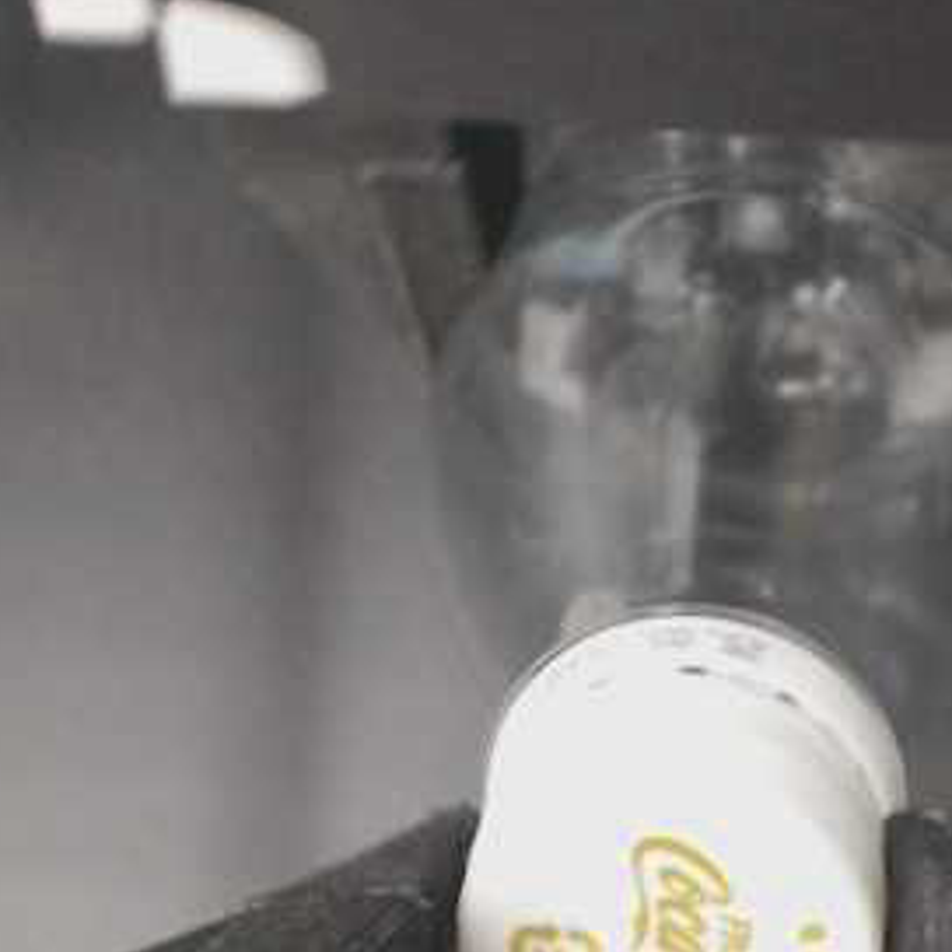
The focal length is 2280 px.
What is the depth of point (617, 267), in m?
0.22
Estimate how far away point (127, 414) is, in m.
0.36
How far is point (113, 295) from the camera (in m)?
0.35
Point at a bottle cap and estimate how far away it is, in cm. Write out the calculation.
Position in the image: (691, 771)
Endpoints: (474, 845), (884, 901)
Size in pixels = sqrt((884 - 474)**2 + (901 - 845)**2) = 414 px
True size ~ 3.1 cm
Distance from the camera = focal length * true size / size in pixels = 2280 * 3.1 / 414 = 17.1 cm
